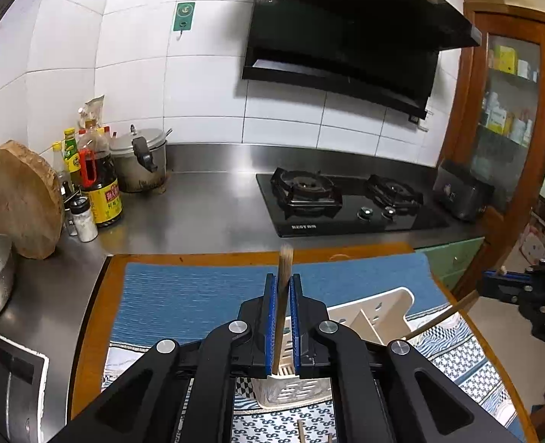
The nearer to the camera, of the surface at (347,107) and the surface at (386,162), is the surface at (347,107).
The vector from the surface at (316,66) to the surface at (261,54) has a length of 21.8 centimetres.
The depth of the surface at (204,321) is 34.1 centimetres.
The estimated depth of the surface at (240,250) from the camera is 54.2 centimetres.
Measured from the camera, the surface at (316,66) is 74.4 centimetres away.
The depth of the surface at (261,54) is 68.7 centimetres.
